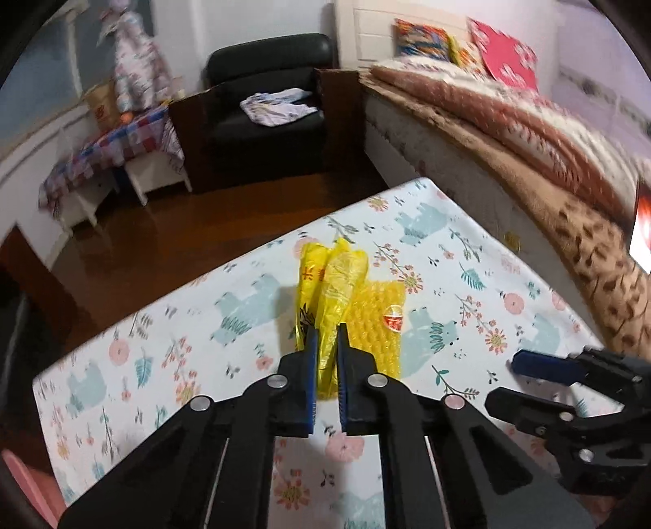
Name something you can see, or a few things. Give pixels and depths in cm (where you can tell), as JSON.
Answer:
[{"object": "floral tablecloth", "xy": [468, 285], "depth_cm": 18.1}, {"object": "yellow bubble-wrap pouch", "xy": [376, 313], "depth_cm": 14.5}, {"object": "bed", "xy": [529, 134]}, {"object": "black armchair", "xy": [269, 102], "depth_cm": 100.6}, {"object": "checked side table", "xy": [118, 138]}, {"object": "crumpled yellow plastic bag", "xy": [332, 281], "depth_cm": 13.5}]

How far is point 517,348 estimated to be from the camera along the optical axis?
14.0 cm

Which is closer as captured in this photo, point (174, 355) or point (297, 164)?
point (174, 355)

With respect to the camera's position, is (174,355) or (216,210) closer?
(174,355)

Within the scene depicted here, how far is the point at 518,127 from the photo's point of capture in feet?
1.026

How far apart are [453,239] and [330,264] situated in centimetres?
14.0

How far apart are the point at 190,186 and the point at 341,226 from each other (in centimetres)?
131.4

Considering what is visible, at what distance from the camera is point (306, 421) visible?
6.5 cm

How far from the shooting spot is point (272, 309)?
0.565ft

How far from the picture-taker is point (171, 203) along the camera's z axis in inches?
47.29

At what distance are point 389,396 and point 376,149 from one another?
3.646ft

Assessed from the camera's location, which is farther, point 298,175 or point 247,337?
point 298,175

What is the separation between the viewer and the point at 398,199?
0.791 feet

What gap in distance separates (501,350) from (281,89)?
1.551m

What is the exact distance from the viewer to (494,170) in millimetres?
354

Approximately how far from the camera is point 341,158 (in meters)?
1.159

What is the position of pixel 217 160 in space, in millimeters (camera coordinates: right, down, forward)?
(-544, -529, 1078)

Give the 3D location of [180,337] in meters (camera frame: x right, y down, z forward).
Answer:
(-0.106, 0.051, 0.155)
